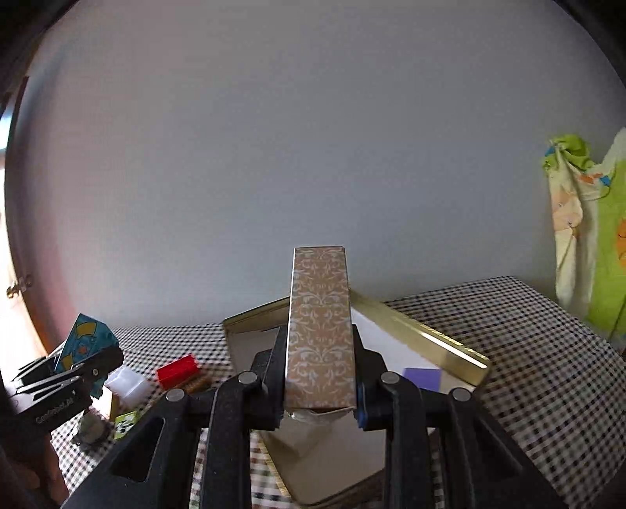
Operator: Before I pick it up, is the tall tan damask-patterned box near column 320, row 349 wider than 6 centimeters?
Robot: No
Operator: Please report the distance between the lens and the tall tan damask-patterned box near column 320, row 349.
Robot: About 91 millimeters
